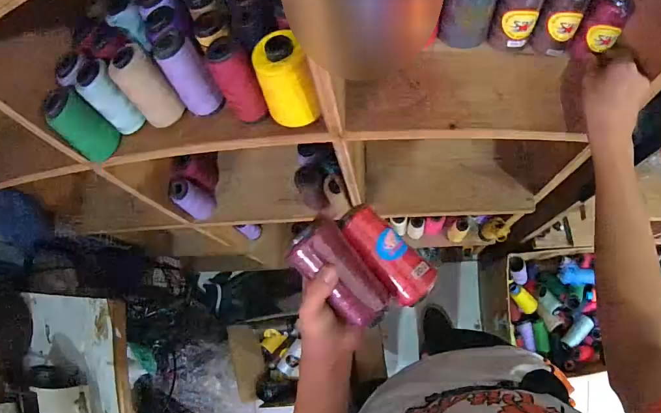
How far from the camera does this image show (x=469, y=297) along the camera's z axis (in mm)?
1279

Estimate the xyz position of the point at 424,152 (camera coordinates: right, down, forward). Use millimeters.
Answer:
(173, -101, 727)

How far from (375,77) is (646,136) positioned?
0.349 meters

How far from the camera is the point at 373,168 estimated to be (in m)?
0.778

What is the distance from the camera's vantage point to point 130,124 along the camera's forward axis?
0.433 meters

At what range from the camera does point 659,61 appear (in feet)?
0.922

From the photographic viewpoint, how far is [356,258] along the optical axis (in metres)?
0.380

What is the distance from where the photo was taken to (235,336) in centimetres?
105.8

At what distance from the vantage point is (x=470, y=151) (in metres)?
0.702

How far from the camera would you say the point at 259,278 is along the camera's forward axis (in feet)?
5.030

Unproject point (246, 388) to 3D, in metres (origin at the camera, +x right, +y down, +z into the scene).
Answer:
(-0.256, 0.496, 1.027)

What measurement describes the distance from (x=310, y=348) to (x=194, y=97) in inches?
11.51

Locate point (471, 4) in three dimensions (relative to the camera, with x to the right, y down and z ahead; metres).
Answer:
(0.137, -0.218, 0.366)

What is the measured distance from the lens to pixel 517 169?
2.289 ft
